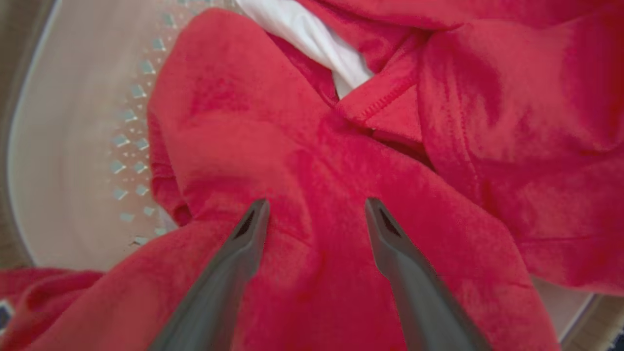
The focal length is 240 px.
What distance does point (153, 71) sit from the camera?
0.124 m

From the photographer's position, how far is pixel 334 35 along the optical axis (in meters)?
0.131

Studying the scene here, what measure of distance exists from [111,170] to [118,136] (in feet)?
0.058

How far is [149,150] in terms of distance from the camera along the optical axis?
0.445 feet

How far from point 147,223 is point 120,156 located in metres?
0.038

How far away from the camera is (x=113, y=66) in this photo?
10.5 centimetres

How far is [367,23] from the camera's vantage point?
127 mm

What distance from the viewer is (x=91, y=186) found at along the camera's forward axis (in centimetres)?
10.6

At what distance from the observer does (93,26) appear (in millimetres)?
91

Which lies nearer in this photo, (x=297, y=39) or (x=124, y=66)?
(x=124, y=66)

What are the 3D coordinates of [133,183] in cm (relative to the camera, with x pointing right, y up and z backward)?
(-10.0, 0.2, -13.0)

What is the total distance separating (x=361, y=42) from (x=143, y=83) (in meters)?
0.120

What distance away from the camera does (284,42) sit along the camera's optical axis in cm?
13.4

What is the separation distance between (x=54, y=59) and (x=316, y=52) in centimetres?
11.5

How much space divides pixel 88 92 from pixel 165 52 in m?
0.045

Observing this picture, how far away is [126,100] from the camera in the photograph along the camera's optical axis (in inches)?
4.60

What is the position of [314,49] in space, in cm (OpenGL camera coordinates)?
(0.1, 7.7, -13.1)

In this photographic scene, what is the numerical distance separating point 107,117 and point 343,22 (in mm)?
129

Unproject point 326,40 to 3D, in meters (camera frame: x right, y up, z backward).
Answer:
(0.008, 0.080, -0.129)
